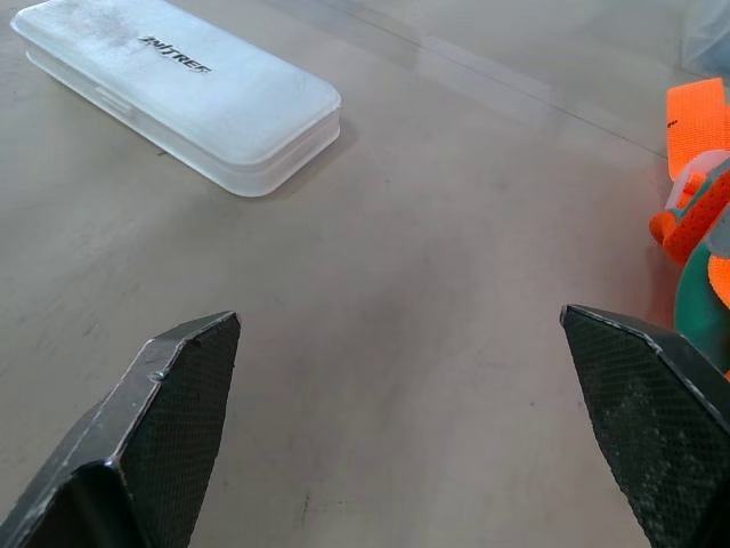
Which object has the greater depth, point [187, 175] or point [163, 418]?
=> point [187, 175]
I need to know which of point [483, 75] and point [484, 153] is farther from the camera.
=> point [483, 75]
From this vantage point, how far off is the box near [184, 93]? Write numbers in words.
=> seven inches
